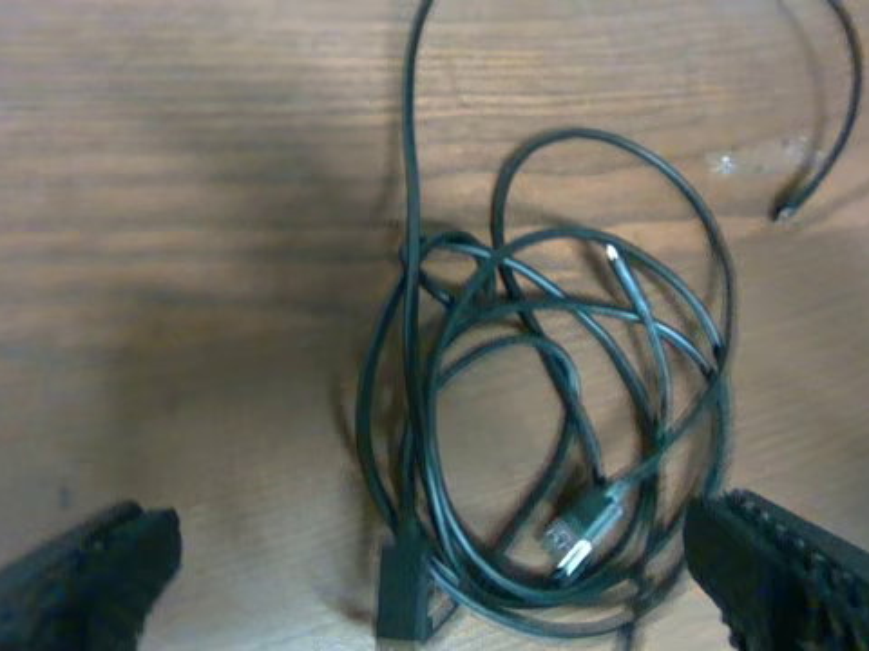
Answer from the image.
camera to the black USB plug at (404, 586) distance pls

It's roughly 16.4 centimeters from the lens.

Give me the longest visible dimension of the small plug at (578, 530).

Looks like 3.0 centimeters.

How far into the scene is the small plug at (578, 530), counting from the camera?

Depth: 20.2 centimeters.

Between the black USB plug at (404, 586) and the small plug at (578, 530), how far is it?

About 7.0 centimeters.

